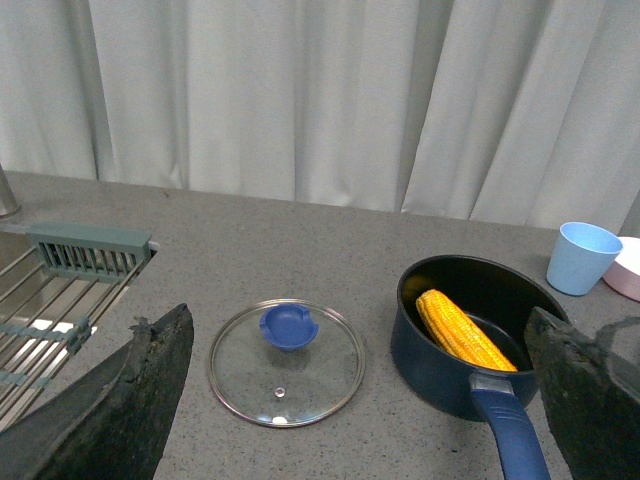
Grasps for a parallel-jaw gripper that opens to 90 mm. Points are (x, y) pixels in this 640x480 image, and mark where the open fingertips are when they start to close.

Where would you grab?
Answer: [[250, 344], [327, 344]]

